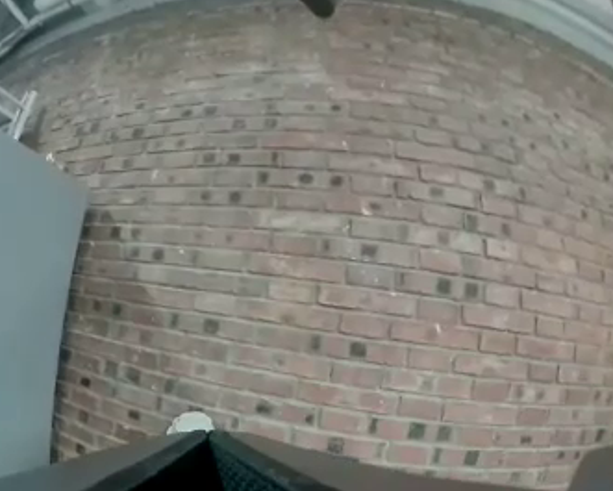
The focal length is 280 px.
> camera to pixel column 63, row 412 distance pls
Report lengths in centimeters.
About 52.7 cm from the camera.
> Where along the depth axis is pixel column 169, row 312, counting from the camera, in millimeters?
About 643 mm.
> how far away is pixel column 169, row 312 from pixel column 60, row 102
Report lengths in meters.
Around 1.071 m, point to point.
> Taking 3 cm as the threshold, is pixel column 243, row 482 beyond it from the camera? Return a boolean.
true
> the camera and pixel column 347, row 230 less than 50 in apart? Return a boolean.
true
